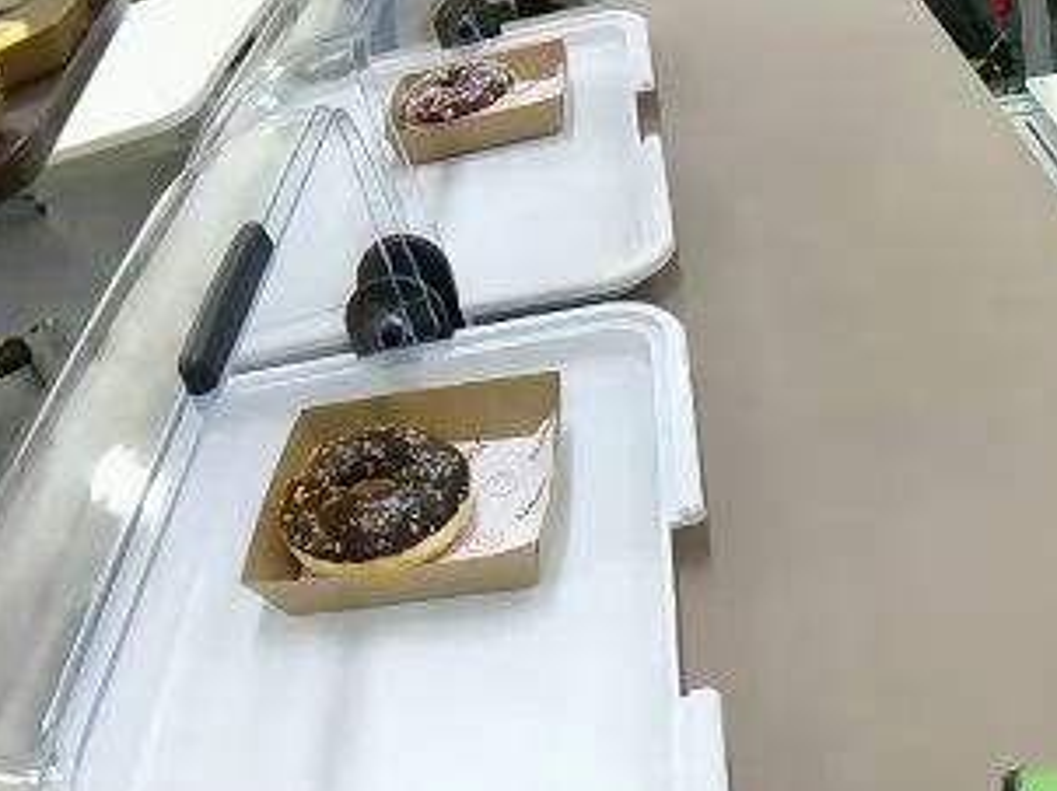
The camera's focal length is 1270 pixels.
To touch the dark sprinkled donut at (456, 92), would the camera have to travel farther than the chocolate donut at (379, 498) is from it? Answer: yes
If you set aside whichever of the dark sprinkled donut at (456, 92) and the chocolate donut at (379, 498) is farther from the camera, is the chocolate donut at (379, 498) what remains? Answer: yes
